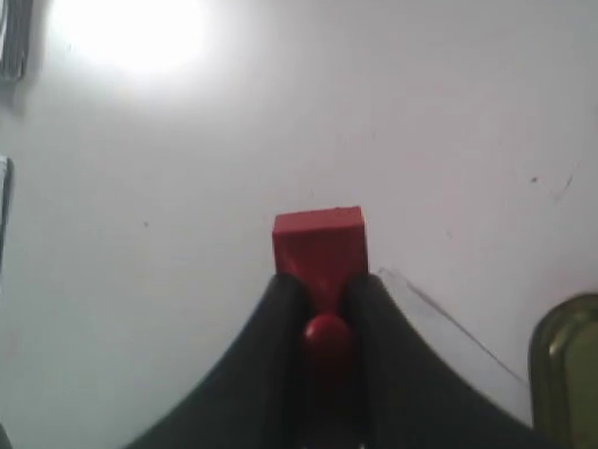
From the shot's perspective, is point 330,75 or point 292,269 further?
point 330,75

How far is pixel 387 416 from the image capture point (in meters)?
0.071

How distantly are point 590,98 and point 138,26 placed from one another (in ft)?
1.182

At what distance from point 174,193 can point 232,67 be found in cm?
9.7

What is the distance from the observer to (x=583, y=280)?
20.9 centimetres

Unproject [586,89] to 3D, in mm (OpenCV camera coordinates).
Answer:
(111, -52, 213)

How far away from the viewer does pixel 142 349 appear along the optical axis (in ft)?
1.316

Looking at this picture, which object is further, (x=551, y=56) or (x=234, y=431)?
(x=551, y=56)

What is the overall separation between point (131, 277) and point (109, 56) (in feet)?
0.643

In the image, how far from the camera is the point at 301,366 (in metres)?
0.103

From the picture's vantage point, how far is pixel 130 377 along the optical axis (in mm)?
408

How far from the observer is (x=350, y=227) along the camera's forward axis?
114 millimetres

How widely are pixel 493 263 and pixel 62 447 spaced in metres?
0.382

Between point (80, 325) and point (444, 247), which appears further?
point (80, 325)

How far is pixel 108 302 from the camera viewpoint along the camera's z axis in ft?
1.435

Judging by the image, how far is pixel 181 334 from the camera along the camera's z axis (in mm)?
374

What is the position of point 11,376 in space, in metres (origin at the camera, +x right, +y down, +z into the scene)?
(-0.260, 0.137, 0.535)

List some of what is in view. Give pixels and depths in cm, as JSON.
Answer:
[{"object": "red stamp", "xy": [318, 242], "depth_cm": 11.4}]
